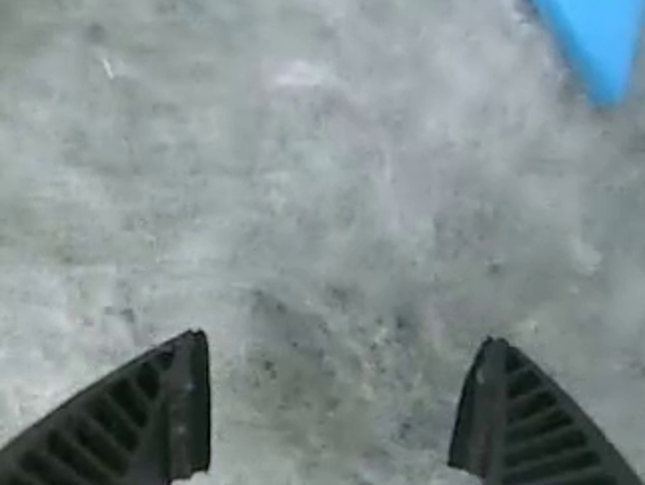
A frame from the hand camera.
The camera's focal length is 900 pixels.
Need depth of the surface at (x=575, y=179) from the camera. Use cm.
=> 14.4 centimetres.
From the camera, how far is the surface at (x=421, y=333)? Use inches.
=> 5.7 inches.
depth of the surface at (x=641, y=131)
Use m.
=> 0.144 metres.
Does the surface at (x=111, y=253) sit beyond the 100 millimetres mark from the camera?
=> Yes.
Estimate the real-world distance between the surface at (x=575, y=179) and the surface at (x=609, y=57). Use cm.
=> 2.0 centimetres.
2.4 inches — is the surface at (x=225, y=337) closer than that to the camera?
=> No.
